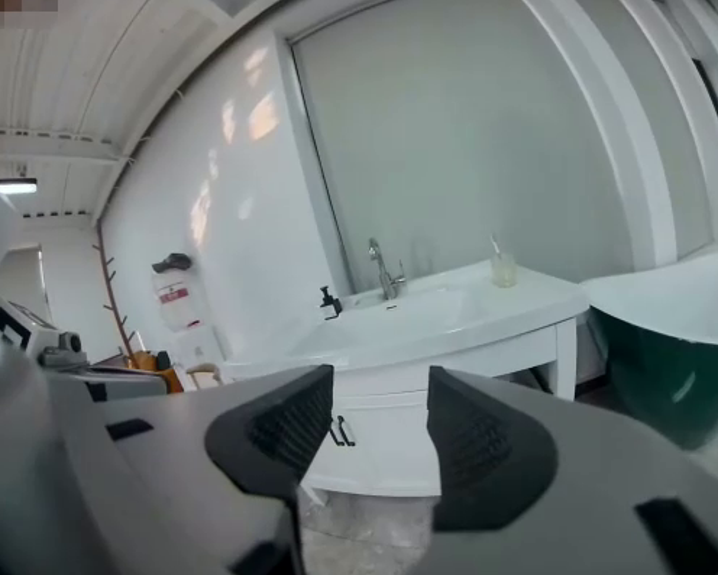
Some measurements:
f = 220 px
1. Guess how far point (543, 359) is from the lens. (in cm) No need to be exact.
Close to 38 centimetres.
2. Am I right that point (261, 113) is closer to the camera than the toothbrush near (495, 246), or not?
No
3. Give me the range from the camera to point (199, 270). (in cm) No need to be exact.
The depth is 139 centimetres.
